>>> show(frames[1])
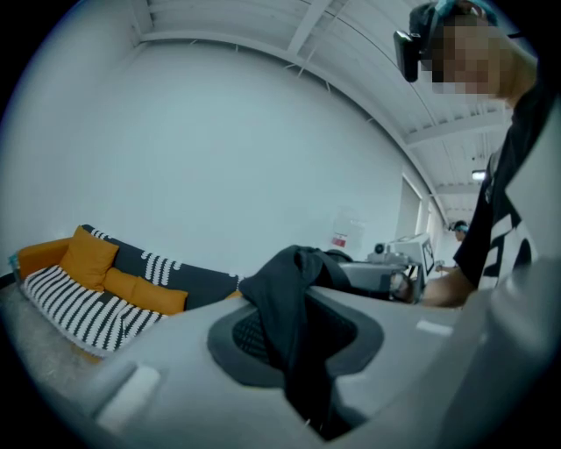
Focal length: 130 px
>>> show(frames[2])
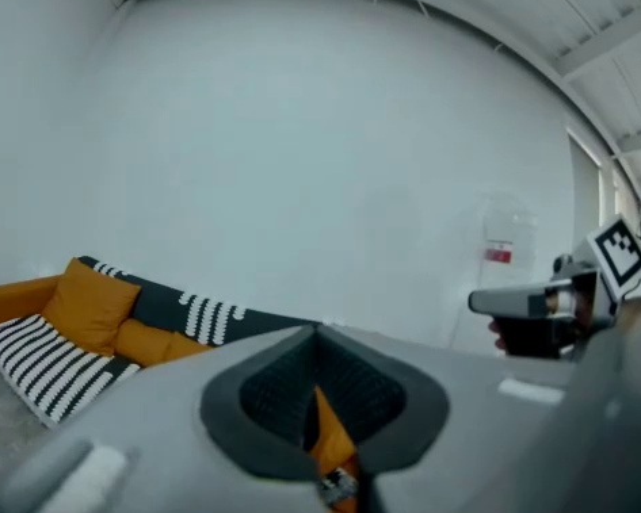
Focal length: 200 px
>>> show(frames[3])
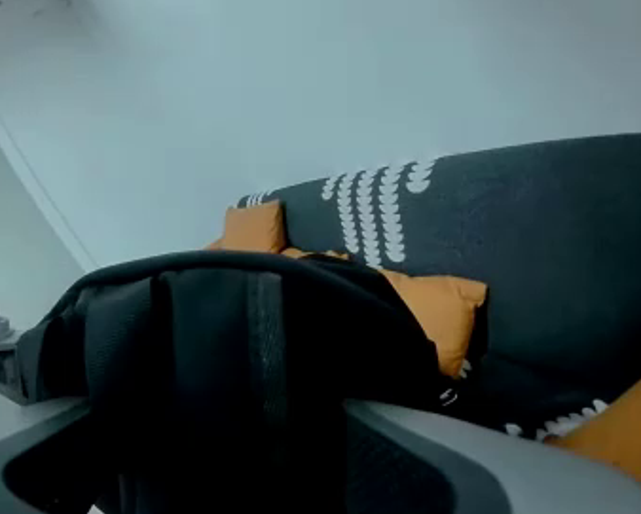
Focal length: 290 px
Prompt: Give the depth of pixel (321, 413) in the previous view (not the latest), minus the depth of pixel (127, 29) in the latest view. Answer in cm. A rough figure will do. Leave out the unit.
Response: -42

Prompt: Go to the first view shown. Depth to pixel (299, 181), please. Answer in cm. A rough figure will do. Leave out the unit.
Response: 108

